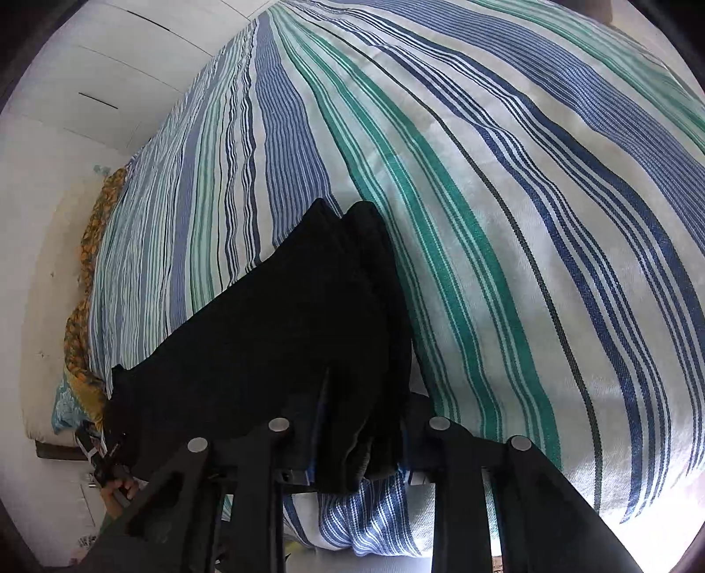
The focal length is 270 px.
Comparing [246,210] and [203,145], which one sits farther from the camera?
[203,145]

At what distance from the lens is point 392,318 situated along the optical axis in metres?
0.113

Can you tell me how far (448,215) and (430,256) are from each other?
0.021m

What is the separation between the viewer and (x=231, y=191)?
22.6cm

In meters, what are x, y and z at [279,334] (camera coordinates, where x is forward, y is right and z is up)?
(0.134, -0.039, -0.016)

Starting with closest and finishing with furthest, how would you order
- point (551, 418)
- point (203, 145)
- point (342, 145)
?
point (551, 418)
point (342, 145)
point (203, 145)

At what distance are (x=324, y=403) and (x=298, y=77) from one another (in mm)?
311

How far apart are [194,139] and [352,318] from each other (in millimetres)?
506

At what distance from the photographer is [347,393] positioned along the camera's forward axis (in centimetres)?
10.7

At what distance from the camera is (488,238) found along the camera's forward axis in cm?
9.8

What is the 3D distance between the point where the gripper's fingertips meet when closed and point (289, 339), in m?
0.039

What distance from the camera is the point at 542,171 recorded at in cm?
8.7

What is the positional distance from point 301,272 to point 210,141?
343 mm

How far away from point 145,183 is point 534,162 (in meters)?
1.127

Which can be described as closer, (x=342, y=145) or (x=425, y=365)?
(x=425, y=365)

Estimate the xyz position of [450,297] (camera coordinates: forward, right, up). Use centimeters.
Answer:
(10.5, 3.8, 0.2)

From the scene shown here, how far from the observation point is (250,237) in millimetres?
190

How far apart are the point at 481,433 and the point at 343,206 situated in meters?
0.133

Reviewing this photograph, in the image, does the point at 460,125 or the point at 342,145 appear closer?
the point at 460,125

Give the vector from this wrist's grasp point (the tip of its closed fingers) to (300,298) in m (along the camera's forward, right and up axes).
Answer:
(0.005, -0.029, 0.039)

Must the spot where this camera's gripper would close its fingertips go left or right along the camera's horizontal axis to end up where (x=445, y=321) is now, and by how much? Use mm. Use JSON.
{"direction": "right", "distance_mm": 34}

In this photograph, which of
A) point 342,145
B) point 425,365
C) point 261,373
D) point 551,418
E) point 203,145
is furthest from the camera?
point 203,145

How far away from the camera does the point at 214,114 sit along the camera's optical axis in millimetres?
345

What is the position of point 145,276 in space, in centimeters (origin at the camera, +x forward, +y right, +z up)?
(38.7, -39.1, 4.8)

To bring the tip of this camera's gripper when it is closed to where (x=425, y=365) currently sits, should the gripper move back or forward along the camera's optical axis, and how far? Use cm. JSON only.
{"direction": "back", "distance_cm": 2.2}

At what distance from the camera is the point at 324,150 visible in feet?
0.537

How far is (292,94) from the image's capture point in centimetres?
21.1
